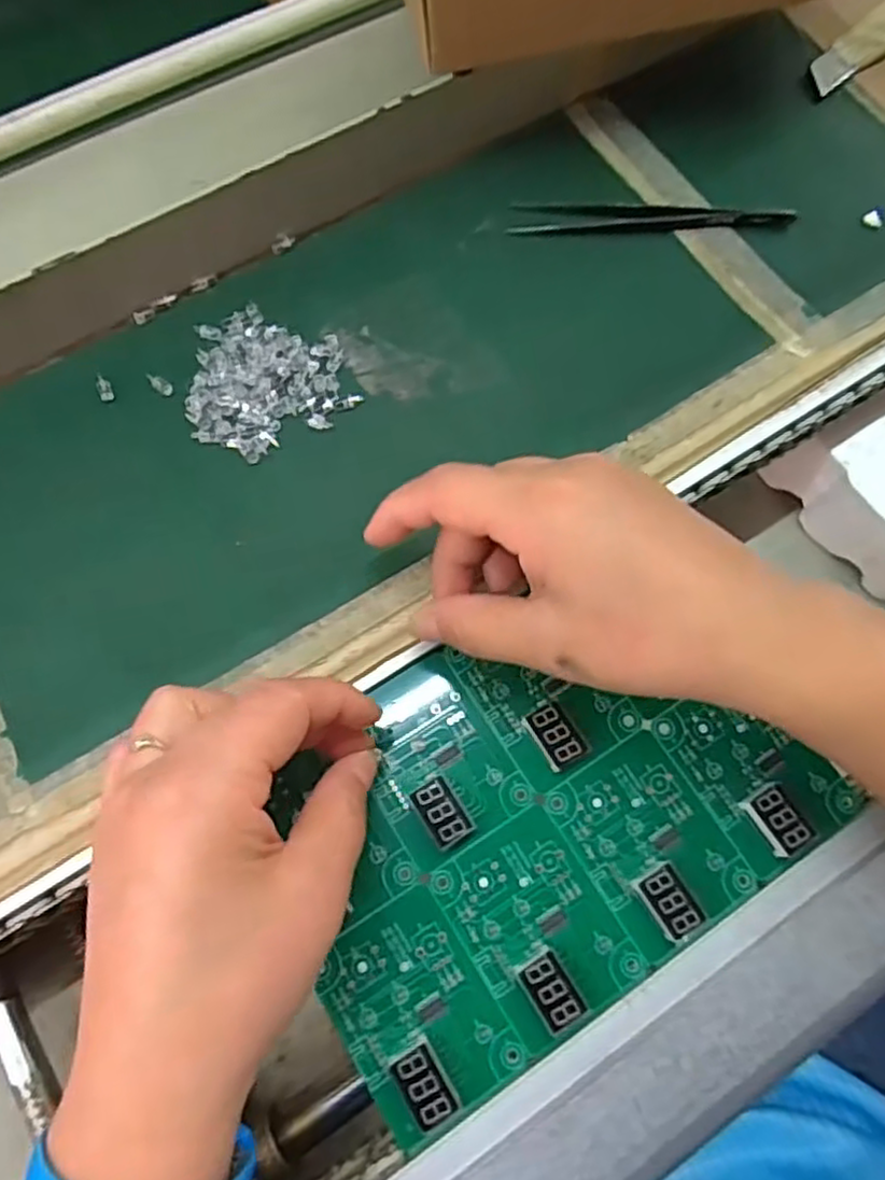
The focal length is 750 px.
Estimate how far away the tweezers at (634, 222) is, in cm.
35.4
